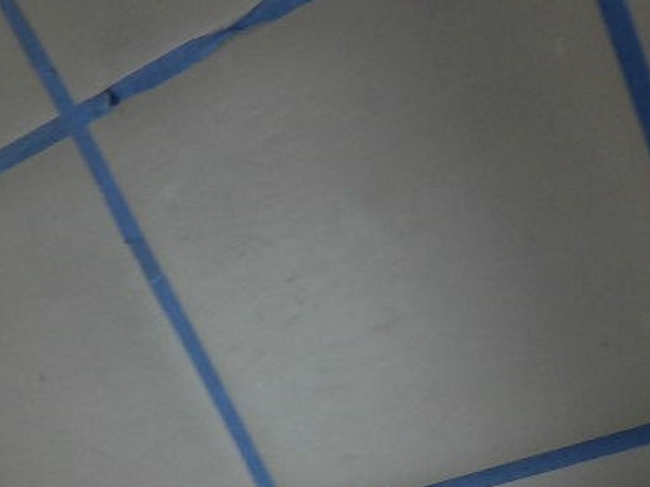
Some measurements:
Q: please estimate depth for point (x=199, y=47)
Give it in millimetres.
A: 354
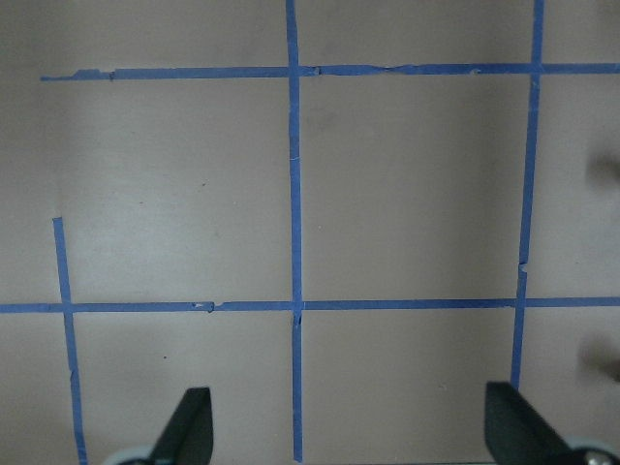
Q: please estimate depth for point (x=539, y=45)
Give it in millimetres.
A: 437
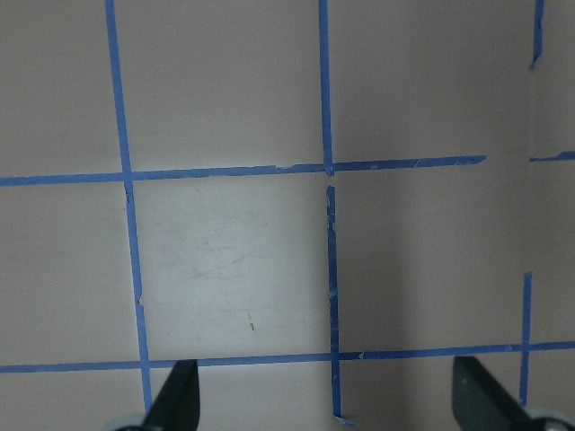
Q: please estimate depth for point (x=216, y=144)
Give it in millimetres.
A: 488
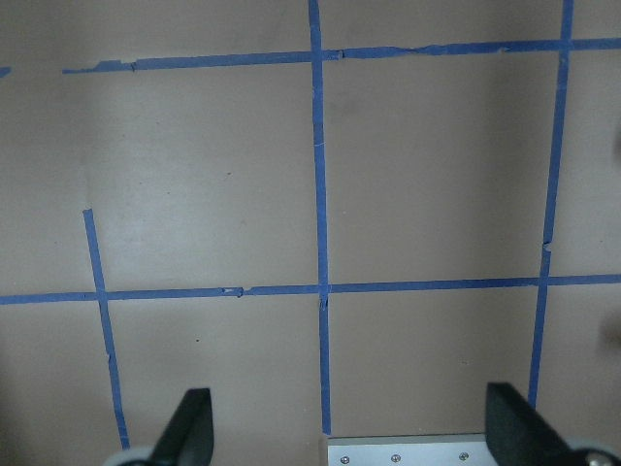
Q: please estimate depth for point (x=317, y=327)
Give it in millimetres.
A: 506
